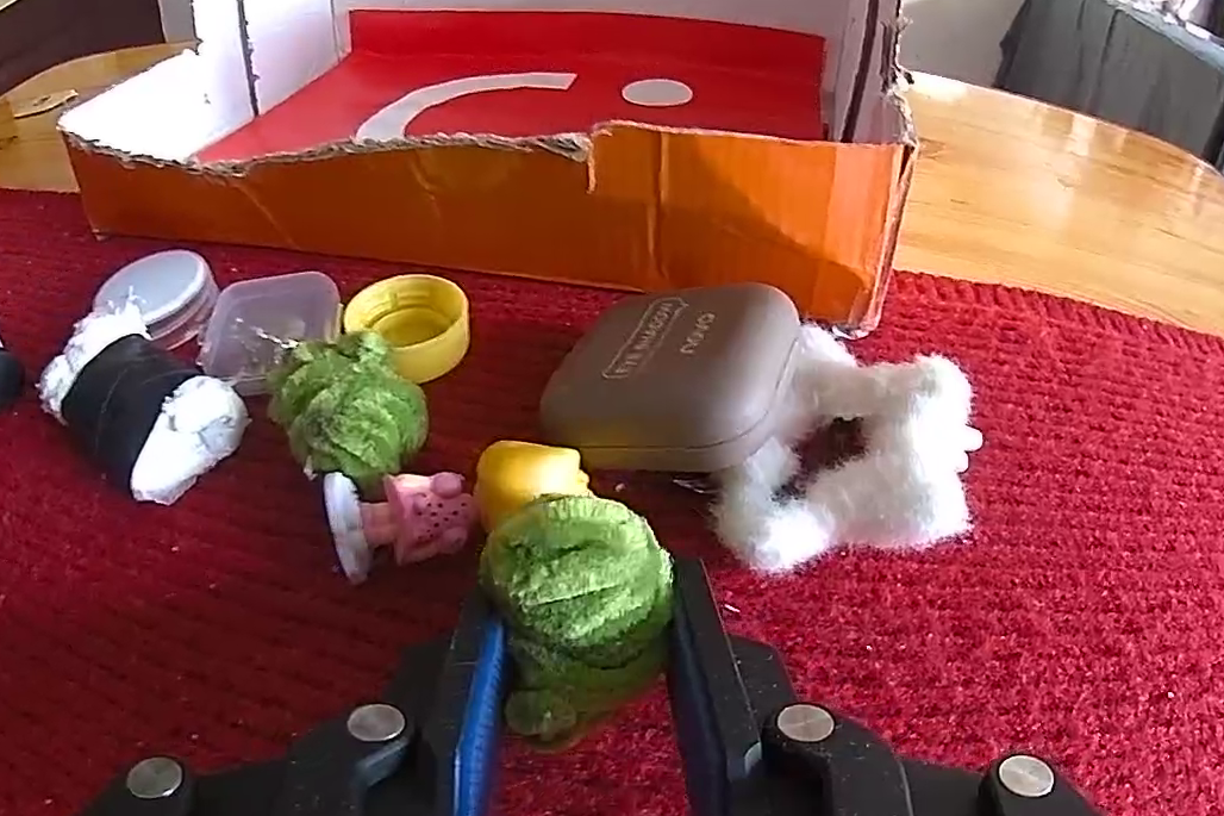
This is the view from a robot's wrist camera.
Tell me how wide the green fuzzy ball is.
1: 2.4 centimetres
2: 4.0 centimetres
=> 1
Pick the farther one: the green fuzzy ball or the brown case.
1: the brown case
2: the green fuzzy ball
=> 1
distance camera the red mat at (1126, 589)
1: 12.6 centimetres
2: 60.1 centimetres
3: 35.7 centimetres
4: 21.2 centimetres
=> 1
